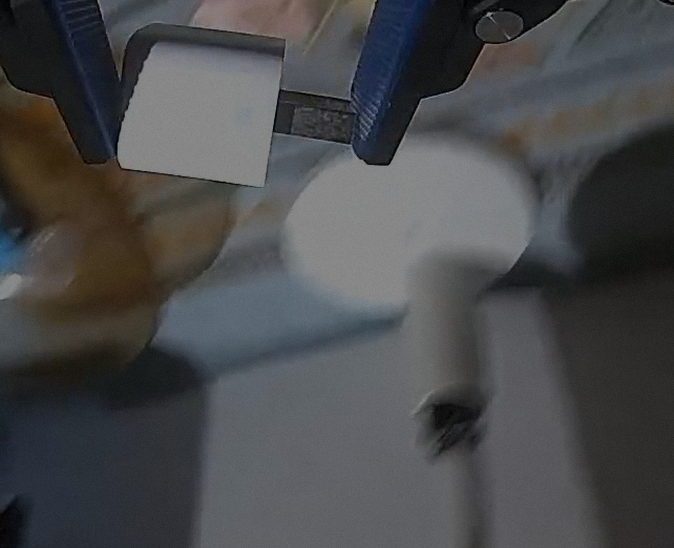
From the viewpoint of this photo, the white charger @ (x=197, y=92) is 4.2 in away.
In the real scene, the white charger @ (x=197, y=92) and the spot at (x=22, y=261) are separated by 13.3 in, point to point.
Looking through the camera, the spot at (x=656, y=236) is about 16.6 in away.
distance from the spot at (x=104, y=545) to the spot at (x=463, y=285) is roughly 13.6 in
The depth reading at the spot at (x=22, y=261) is 15.4 in.
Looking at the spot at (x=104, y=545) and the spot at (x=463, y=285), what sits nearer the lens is the spot at (x=463, y=285).
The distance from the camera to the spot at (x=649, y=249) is 16.9 in.
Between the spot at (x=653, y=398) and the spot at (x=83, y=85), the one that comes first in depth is the spot at (x=83, y=85).
